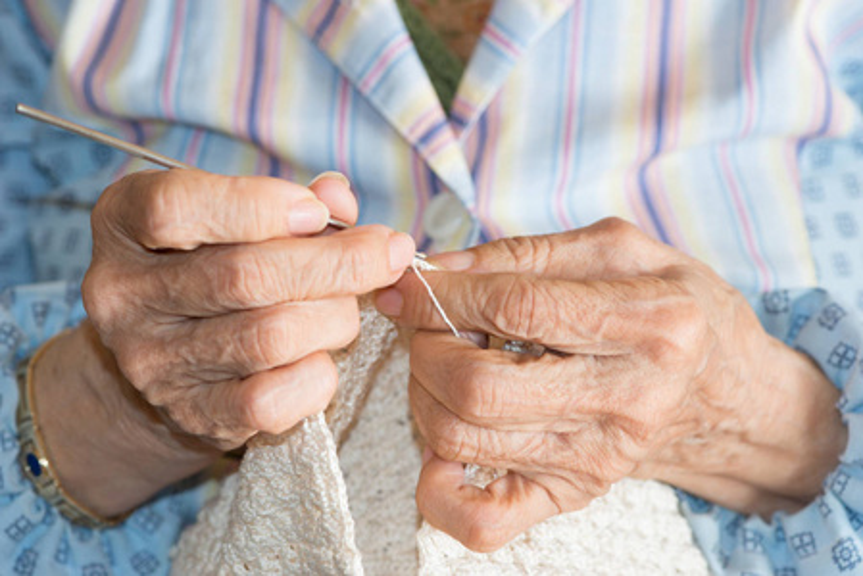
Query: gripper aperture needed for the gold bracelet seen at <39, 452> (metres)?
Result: 0.010 metres
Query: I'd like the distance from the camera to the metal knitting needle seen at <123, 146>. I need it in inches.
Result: 14.9 inches
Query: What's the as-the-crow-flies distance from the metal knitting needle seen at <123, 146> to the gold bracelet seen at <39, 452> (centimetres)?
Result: 13.2 centimetres
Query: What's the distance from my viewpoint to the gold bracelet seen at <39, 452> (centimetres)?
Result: 45.9 centimetres
